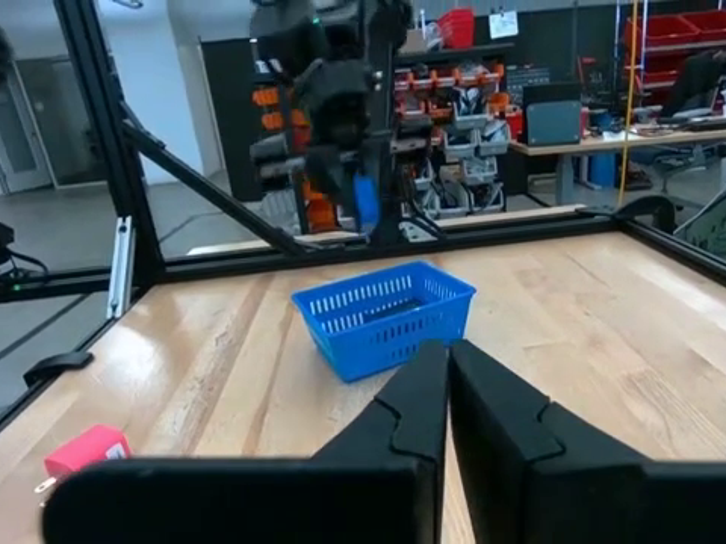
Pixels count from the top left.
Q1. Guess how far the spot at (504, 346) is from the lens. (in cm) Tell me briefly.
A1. The distance between the lens and the spot at (504, 346) is 46.2 centimeters.

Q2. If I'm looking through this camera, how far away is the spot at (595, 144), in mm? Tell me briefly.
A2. The estimated depth of the spot at (595, 144) from the camera is 2047 millimeters.

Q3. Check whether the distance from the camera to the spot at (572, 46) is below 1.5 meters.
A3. No

